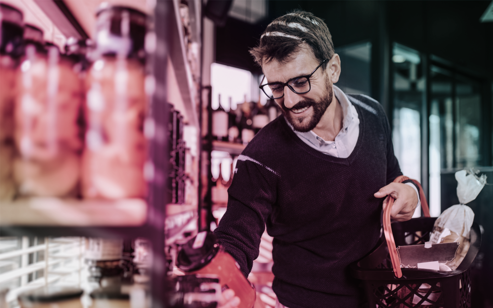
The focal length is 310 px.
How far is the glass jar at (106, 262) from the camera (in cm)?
66.7
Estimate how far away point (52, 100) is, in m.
0.537
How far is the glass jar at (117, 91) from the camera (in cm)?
54.7
